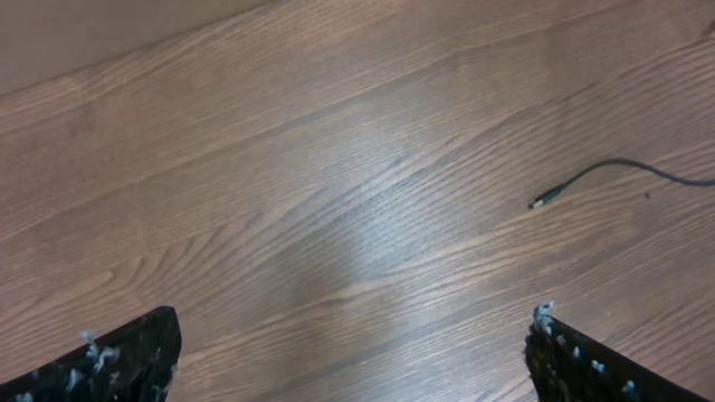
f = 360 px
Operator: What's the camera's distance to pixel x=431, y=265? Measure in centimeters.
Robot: About 42.4 cm from the camera.
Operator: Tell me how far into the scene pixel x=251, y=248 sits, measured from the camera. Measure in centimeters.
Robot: Roughly 42.5 cm.
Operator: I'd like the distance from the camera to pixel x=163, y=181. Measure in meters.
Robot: Close to 0.437 m.
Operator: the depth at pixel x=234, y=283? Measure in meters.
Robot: 0.419 m, roughly.
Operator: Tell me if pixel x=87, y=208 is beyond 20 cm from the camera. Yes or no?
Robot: yes
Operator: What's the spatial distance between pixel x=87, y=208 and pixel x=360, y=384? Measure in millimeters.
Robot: Looks like 382 mm.
